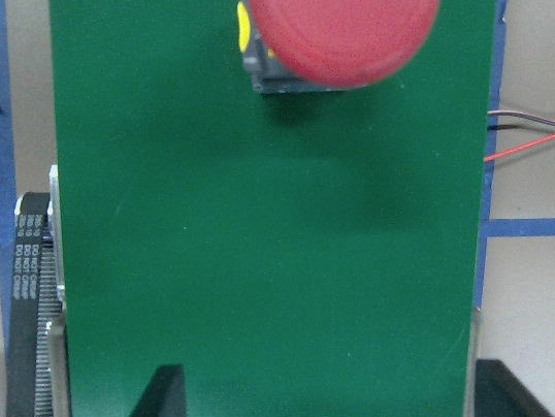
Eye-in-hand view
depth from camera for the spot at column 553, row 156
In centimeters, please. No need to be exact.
The camera is 25 centimeters from the spot at column 553, row 156.
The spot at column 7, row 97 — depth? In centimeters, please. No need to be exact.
23 centimeters or so.
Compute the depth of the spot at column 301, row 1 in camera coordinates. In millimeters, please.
Around 94 millimeters.
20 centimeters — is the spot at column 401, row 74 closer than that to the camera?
yep
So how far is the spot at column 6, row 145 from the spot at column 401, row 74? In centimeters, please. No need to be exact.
approx 18 centimeters
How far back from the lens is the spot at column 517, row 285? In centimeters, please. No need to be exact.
Looks like 26 centimeters.
